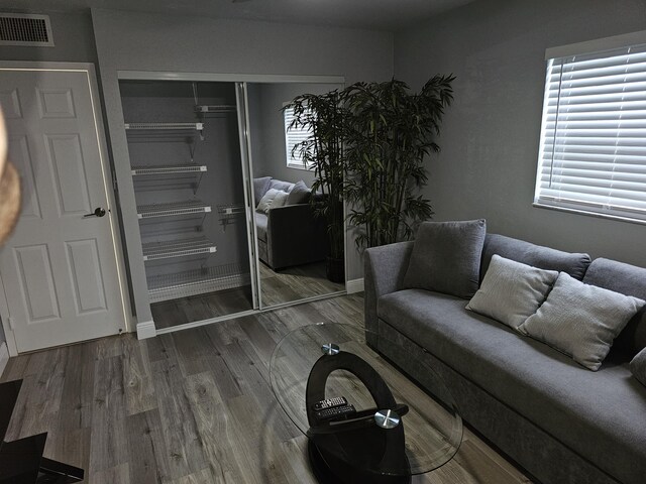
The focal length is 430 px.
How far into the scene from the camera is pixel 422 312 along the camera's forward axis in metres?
2.64

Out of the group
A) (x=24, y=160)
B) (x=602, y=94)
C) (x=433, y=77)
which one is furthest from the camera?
(x=433, y=77)

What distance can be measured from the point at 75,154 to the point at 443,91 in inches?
113

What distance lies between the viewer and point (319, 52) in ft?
12.1

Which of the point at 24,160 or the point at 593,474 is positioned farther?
the point at 24,160

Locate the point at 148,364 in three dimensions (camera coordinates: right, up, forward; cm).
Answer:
(-122, -86, 304)

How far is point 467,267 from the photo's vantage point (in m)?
2.80

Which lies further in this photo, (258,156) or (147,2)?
(258,156)

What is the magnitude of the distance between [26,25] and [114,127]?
82 centimetres

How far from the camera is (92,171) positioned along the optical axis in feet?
10.7

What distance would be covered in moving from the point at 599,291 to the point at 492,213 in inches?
49.5

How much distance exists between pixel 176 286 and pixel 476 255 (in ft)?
9.25

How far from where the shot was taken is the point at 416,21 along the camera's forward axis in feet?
11.8

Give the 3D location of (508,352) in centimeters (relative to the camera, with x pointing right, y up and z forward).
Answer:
(90, -54, 212)

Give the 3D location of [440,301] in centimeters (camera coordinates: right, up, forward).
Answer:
(74, -38, 275)

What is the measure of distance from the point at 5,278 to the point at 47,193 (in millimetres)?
689

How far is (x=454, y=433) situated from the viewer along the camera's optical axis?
174cm

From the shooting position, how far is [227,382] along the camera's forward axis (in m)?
2.79

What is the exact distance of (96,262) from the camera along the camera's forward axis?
3.38m

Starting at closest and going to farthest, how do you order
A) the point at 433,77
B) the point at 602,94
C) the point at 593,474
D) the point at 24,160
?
the point at 593,474 < the point at 602,94 < the point at 24,160 < the point at 433,77

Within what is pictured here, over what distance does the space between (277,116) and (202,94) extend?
684mm

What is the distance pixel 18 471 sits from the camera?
156cm

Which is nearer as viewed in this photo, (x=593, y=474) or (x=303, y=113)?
(x=593, y=474)
